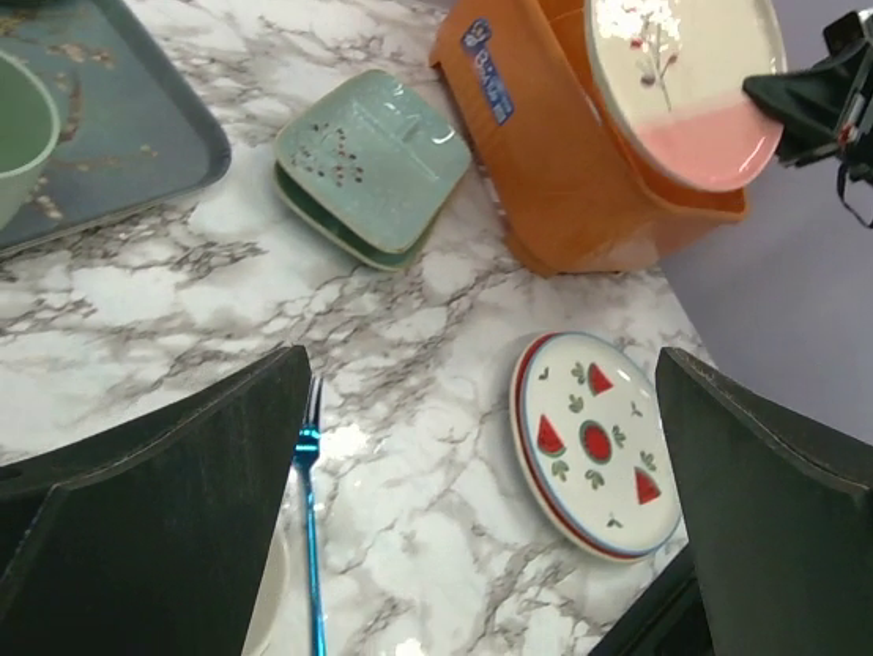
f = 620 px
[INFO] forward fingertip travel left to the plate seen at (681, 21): 356 millimetres
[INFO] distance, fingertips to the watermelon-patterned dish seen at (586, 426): 440 millimetres
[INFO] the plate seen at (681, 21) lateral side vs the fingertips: right
